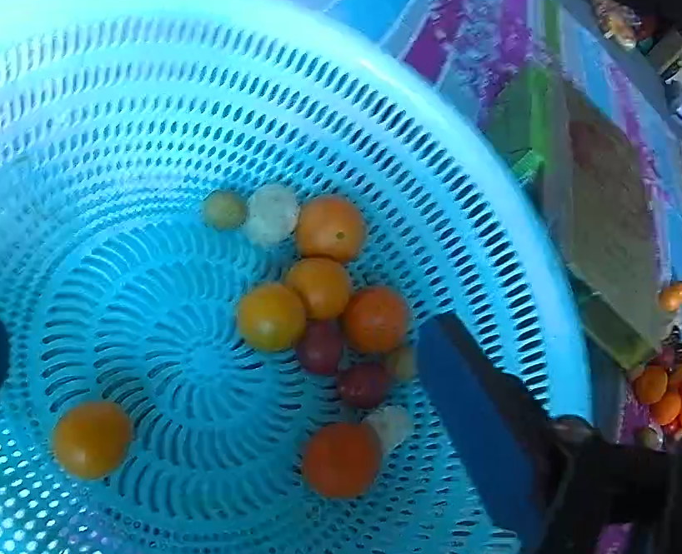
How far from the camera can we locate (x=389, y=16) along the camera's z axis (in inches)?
20.34

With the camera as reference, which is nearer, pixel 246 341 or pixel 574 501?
pixel 574 501

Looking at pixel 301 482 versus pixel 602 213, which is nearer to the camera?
pixel 301 482

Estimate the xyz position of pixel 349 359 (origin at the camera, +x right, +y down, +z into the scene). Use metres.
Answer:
(0.006, 0.048, 0.301)

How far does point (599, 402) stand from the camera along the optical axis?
0.993 feet

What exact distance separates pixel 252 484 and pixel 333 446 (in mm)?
45

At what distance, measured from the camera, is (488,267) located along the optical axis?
299 millimetres

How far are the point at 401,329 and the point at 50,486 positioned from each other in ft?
0.674

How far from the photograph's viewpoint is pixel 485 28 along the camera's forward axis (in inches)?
25.17

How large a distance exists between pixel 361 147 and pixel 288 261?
3.30 inches

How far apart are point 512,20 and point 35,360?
2.587ft

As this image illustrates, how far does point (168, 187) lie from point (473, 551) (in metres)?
0.262

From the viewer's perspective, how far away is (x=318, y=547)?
0.244 meters

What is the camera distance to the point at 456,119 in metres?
0.294

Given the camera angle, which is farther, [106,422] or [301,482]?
[301,482]

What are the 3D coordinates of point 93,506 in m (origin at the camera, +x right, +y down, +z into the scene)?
(-0.103, 0.110, 0.199)

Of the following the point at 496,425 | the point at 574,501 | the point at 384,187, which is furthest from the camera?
the point at 384,187

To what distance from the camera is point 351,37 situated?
27.7cm

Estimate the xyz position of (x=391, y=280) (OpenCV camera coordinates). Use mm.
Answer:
(33, 3, 333)

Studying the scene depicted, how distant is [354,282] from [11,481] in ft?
0.754

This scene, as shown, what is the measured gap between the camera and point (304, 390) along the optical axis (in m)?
0.284

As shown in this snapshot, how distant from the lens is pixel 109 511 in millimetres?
203

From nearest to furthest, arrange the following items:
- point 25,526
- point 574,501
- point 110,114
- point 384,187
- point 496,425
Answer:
point 574,501
point 496,425
point 25,526
point 110,114
point 384,187
